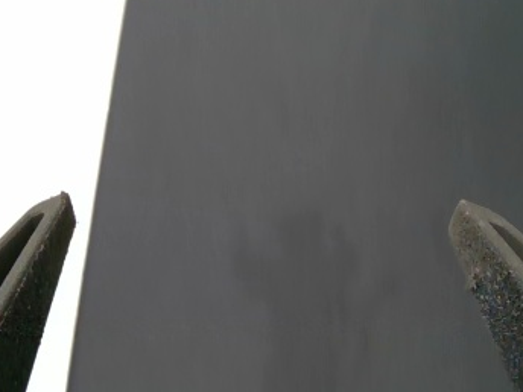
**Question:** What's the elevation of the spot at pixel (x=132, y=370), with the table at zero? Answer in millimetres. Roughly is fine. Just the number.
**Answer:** 0

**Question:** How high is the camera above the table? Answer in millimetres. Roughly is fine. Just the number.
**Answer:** 507

